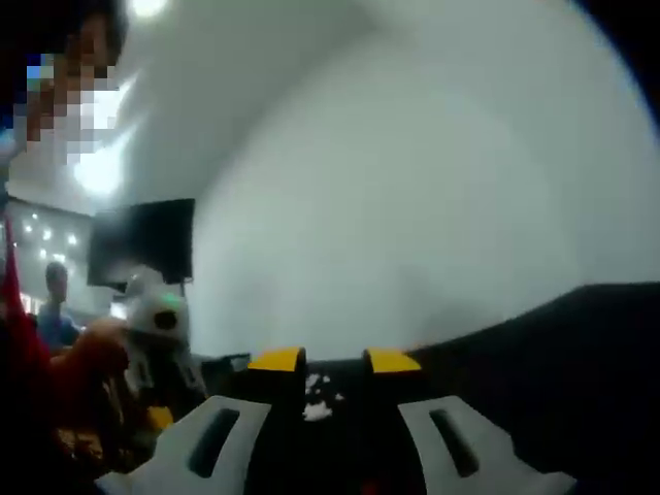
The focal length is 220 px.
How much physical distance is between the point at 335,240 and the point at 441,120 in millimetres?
599

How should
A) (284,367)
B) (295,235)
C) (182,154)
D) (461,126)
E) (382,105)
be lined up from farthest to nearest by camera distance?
(182,154)
(295,235)
(382,105)
(461,126)
(284,367)

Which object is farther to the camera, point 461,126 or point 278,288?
point 278,288

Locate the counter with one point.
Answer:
(557, 361)

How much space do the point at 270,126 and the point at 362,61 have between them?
28.38 inches

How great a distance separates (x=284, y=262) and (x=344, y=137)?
2.054 feet

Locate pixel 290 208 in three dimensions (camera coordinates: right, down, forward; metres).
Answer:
(-0.201, -0.187, 1.012)

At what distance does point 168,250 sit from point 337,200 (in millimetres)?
739

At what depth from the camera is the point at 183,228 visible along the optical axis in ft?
2.477

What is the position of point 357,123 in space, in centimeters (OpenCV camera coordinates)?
(10.4, -53.2, 81.7)

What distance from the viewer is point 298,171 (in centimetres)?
100.9

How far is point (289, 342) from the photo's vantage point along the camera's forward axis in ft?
3.064

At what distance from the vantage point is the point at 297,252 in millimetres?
952

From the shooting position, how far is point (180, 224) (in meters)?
0.757

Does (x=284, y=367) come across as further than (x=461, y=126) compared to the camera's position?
No

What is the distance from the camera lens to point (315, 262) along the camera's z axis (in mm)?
883

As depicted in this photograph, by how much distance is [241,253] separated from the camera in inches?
49.50

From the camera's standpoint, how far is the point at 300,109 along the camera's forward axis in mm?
1067
